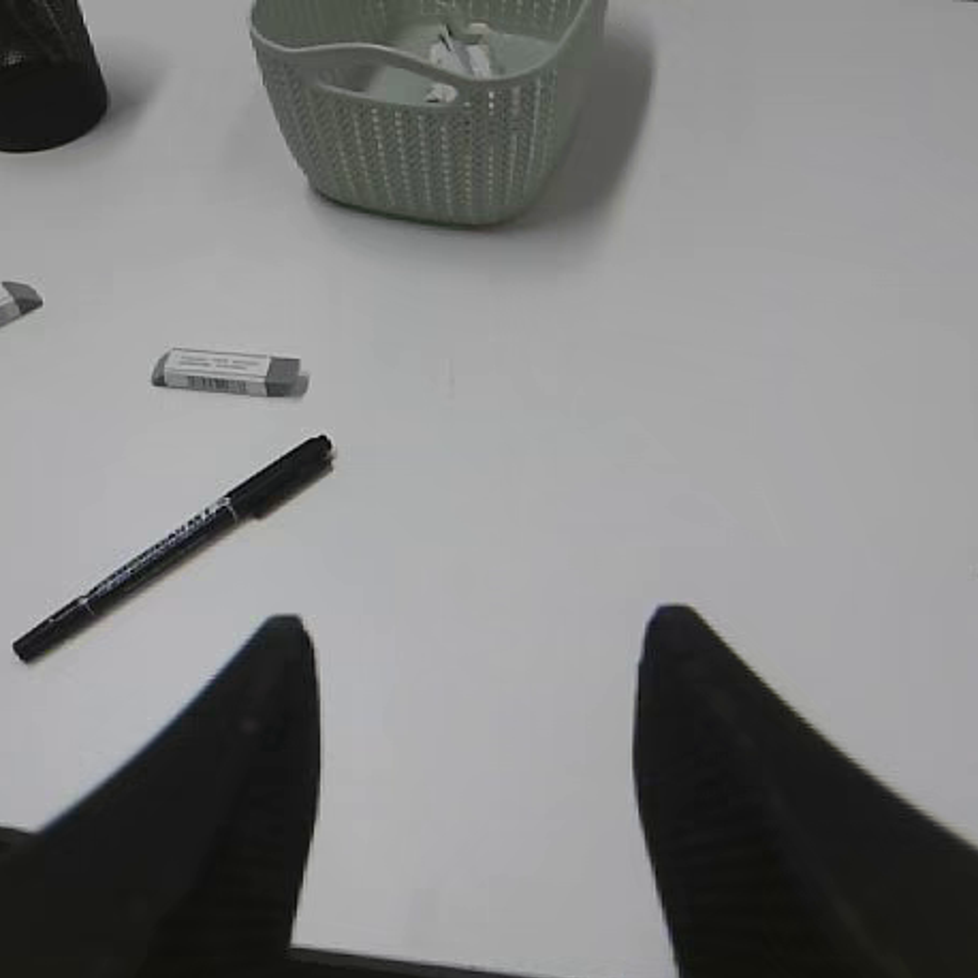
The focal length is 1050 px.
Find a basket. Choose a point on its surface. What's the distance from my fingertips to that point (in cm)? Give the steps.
Where the fingertips would meet: pixel (483, 692), depth ≈ 12.1 cm
Basket: pixel (428, 129), depth ≈ 46.0 cm
Ahead = object depth - fingertip depth = 46.0 - 12.1 = 33.9 cm
Right of the fingertips ≈ -2.7 cm
Down from the fingertips ≈ -17.6 cm
Distance = sqrt(ahead^2 + right^2 + down^2) = sqrt(33.9^2 + (-2.7)^2 + (-17.6)^2) = 38.3 cm
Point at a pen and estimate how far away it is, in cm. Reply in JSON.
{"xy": [174, 547], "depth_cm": 39.1}
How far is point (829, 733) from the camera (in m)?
0.35
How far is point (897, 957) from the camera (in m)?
0.06
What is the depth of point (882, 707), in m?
0.35
